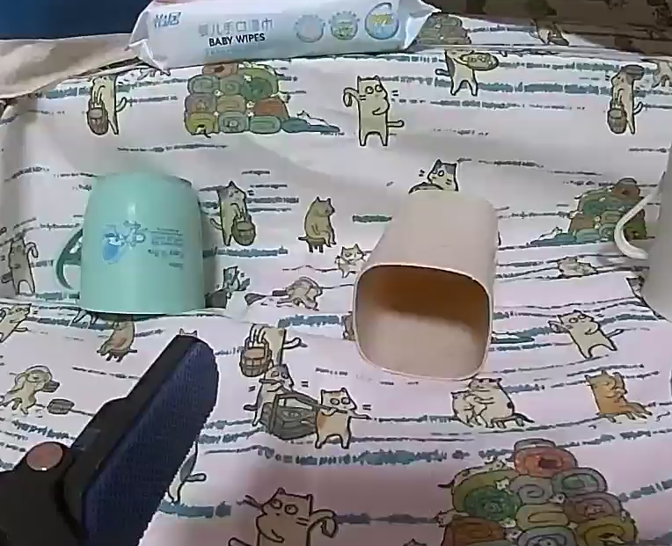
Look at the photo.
Query: Tell me how far it is between pixel (94, 408) and pixel (644, 194). (Unit: cm) No need to be exact. Number only.
Result: 43
Query: More than 18 centimetres between the camera and pixel (127, 286)?
Result: yes
Query: How far back is pixel (513, 337) relative to pixel (668, 453), as seen by the camera in cm? No need to be exact. Number only.
Result: 10
Query: What's the range from the camera to pixel (515, 303) in cm? No need to be exact. Number only.
Result: 34
